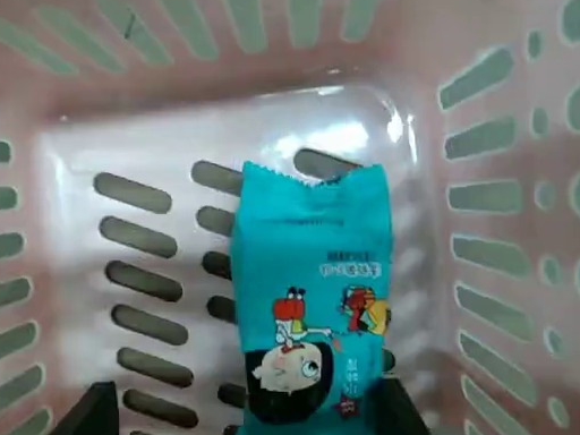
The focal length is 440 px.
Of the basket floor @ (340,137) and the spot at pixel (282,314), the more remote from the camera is the basket floor @ (340,137).
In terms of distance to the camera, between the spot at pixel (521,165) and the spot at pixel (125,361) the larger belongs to the spot at pixel (125,361).
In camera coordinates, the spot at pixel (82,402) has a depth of 12.1 centimeters.
